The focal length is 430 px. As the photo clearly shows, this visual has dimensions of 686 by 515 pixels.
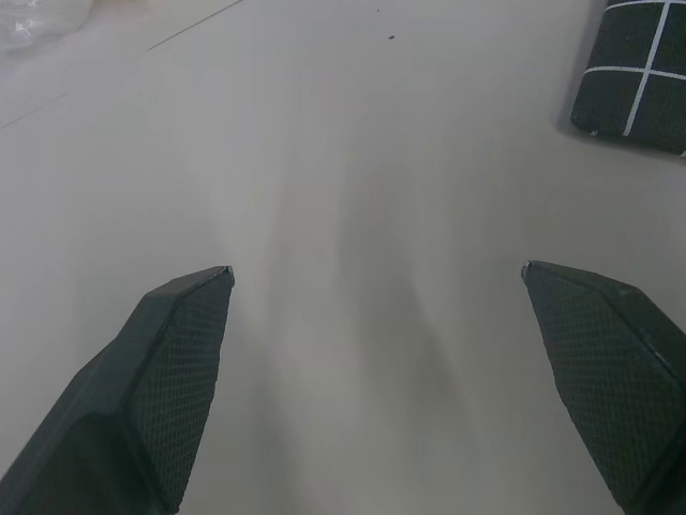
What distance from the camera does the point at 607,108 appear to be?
0.547 ft

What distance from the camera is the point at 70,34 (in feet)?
0.899

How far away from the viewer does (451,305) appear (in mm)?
144

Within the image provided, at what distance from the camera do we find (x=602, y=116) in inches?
6.58

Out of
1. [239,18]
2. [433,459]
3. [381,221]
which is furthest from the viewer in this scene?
[239,18]

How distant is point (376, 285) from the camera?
153mm

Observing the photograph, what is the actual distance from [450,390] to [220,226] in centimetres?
11.1

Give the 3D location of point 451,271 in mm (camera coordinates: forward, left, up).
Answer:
(150, -39, -4)

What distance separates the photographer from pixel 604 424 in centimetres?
7.1

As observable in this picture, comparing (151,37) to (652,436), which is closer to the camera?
(652,436)

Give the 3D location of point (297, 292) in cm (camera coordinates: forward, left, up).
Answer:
(15.7, 1.7, -1.2)

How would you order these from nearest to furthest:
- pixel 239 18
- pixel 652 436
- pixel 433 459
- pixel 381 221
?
pixel 652 436 → pixel 433 459 → pixel 381 221 → pixel 239 18

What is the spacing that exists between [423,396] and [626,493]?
0.070m

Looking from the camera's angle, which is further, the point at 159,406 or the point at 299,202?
the point at 299,202

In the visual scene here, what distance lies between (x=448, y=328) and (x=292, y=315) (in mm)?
55

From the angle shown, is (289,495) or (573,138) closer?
(289,495)

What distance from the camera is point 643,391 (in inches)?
2.45

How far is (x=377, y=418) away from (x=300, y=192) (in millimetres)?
96

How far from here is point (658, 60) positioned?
0.552ft

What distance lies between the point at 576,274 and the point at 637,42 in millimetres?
150

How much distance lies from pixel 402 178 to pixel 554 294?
97mm

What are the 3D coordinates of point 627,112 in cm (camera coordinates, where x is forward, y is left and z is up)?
(16.4, -11.2, 5.9)

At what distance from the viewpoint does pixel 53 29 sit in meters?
0.265
